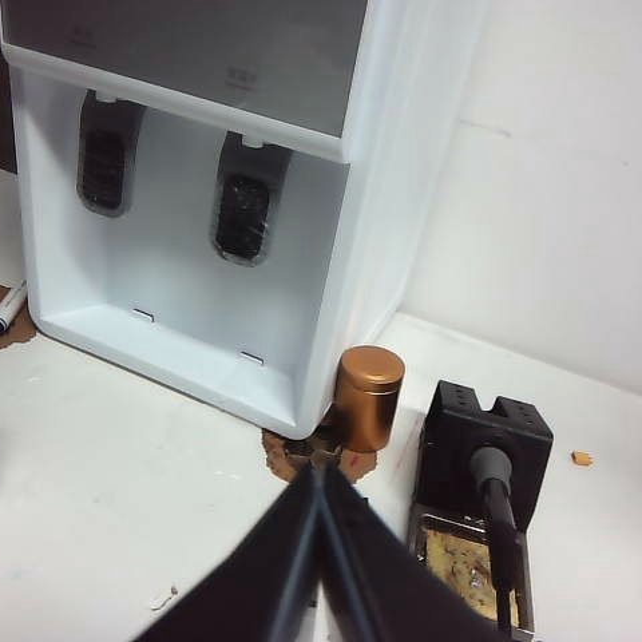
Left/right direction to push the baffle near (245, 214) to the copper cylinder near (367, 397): right.
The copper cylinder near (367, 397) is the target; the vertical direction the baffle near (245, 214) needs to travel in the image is down.
